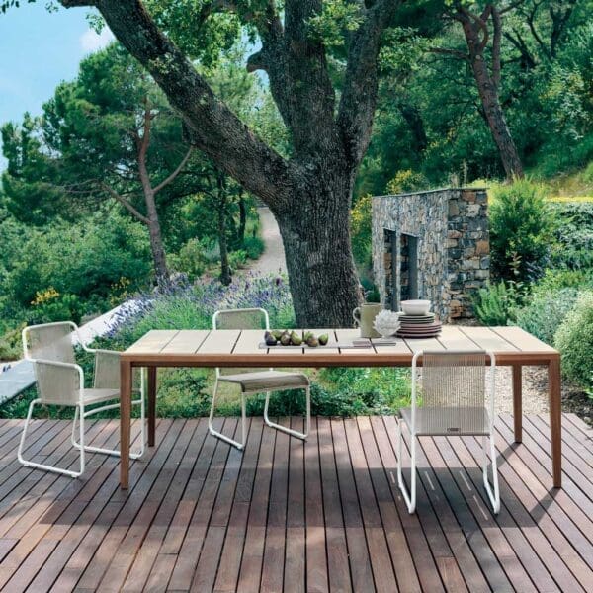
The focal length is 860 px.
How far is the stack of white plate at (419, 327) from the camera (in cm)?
463.3
